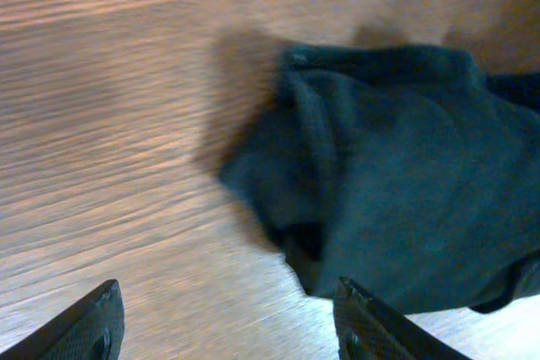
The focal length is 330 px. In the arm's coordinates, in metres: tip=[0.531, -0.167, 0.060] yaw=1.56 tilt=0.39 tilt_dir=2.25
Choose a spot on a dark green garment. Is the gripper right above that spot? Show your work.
Dark green garment: at (386, 171)
Where the gripper would land: (186, 220)
Offset right in the image ~ 0.077 m
Offset up in the image ~ 0.029 m
Image right, in the arm's axes = (cos(yaw), sin(yaw)) = (cos(1.56), sin(1.56)) = (0.011, 1.000)
Image up, in the arm's axes = (-sin(yaw), cos(yaw)) = (-1.000, 0.011)
Move = offset right * image right + offset up * image up = 0.077 * (0.011, 1.000) + 0.029 * (-1.000, 0.011) = (-0.028, 0.077) m
Goal = tip + move = (0.531, -0.167) + (-0.028, 0.077) = (0.503, -0.090) m
Length of the move = sqrt((-0.028)**2 + 0.077**2) = 0.082 m
Lined up (within 0.02 m)? 0.082 >= 0.02, so no
